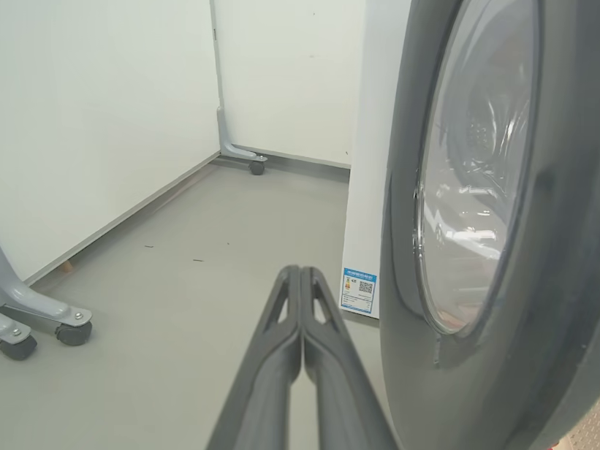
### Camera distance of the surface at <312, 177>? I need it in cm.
Approximately 116.4 centimeters

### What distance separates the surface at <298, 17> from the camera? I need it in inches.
Approximately 36.6 inches

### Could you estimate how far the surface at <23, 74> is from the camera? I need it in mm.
Approximately 620 millimeters

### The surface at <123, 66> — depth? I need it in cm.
Approximately 80.2 centimeters

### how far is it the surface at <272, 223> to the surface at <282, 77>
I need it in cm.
Approximately 44.7 centimeters

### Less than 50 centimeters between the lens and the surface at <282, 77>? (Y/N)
N

